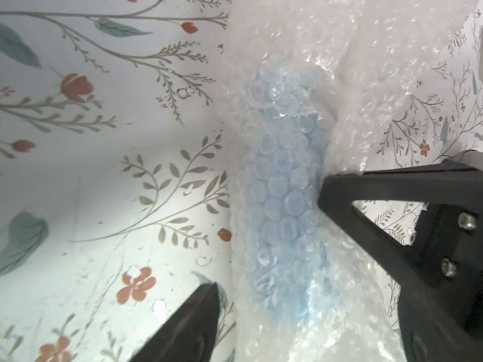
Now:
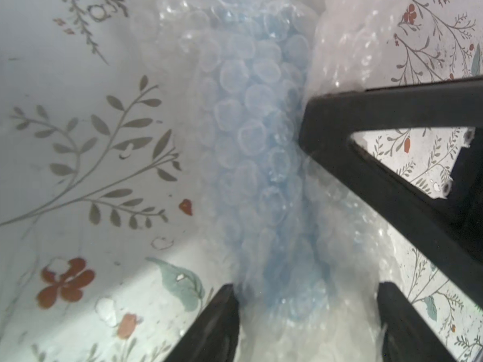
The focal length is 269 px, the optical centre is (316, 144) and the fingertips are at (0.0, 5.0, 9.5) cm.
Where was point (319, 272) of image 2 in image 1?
[328, 294]
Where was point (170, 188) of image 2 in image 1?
[213, 219]
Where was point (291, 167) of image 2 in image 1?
[315, 222]
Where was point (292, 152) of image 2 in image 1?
[315, 212]
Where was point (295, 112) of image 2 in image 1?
[317, 184]
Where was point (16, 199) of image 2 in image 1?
[115, 220]
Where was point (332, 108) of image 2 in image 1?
[341, 185]
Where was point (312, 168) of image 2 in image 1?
[325, 221]
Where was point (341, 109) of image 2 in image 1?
[346, 186]
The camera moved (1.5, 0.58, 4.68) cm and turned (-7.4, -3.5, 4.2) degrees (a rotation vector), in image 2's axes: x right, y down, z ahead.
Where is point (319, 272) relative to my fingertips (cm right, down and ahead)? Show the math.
Match in image 1: (328, 294)
Lens distortion: small, but non-square pixels can throw off triangulation
Estimated depth ≈ 9.6 cm
Right of the camera ≈ 0.1 cm
Down from the camera ≈ 4.3 cm
Offset = (right, down, depth) - fingertips = (0.1, 4.3, 9.6) - (0.0, 5.0, 9.5) = (0.1, -0.7, 0.1) cm
If I closed now, would that point be between the fingertips? yes
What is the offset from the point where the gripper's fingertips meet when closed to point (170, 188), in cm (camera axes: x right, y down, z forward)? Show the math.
Match in image 1: (213, 219)
Lens distortion: small
Corrected for the turn = (213, 219) rotated by (7.4, 3.5, -4.2) degrees = (238, 188)
Parallax in x = 238 - 170 = 68 px
Pixels from centre = 238 - 316 = -78 px
Depth = (focal length * move right - pixels from centre * move ahead) / parallax = (269 * 1.5 - (-78) * 4.68) / 68 = (403.5 - (-365.04)) / 68 = 768.54 / 68 = 11.3 cm
Right of the camera ≈ -6.1 cm
Down from the camera ≈ 1.7 cm
Offset = (right, down, depth) - fingertips = (-6.1, 1.7, 11.3) - (0.0, 5.0, 9.5) = (-6.1, -3.3, 1.8) cm
If I closed now, would that point be between the fingertips? no
